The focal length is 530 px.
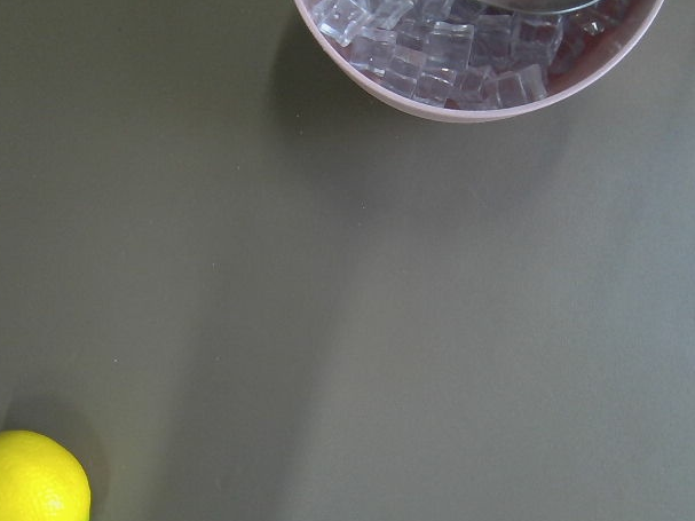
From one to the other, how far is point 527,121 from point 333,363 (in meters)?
0.21

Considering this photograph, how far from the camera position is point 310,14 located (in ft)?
0.92

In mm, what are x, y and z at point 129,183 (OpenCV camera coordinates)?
(-151, -53, 369)

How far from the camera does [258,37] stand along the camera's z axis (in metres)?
0.37

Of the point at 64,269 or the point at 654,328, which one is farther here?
the point at 64,269

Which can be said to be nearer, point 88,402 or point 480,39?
point 480,39

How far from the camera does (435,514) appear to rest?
0.35m

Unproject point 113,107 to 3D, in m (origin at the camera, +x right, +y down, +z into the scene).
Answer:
(-0.163, -0.107, 0.371)

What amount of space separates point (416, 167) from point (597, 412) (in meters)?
0.20

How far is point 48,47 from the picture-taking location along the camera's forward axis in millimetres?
375

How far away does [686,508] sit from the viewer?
13.46 inches

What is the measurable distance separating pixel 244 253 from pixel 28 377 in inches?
6.90

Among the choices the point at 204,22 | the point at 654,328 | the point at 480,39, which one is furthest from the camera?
the point at 204,22

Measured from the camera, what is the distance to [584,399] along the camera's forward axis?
0.35 m

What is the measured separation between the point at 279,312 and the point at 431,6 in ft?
0.69

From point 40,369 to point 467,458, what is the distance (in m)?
0.30

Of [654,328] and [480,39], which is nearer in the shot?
[480,39]

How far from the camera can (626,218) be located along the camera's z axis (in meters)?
0.35

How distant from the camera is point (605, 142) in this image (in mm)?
352

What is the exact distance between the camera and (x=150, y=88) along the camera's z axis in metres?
0.37

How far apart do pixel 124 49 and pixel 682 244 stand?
402 mm

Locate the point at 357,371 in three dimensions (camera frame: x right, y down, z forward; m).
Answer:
(0.007, 0.075, 0.357)

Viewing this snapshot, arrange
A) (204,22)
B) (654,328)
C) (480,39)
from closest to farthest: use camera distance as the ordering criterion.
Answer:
(480,39) → (654,328) → (204,22)
